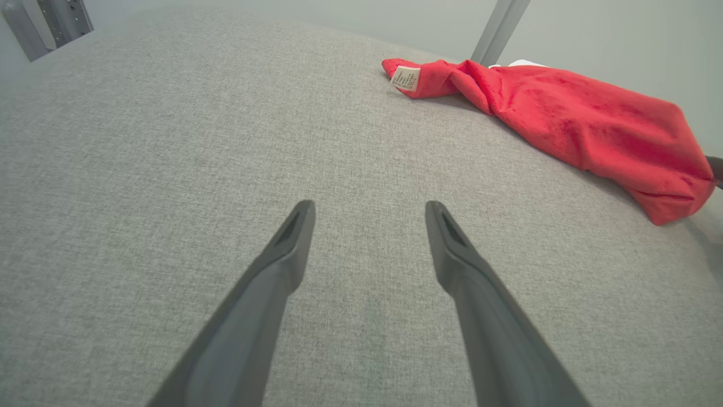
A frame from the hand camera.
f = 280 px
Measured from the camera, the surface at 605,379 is 0.148 meters away.
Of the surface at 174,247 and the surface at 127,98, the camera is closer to the surface at 174,247.
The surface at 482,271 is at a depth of 0.072 meters.
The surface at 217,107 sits 0.208 meters from the camera.
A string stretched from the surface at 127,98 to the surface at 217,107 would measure 0.065 meters.
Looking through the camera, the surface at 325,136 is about 0.211 meters away.
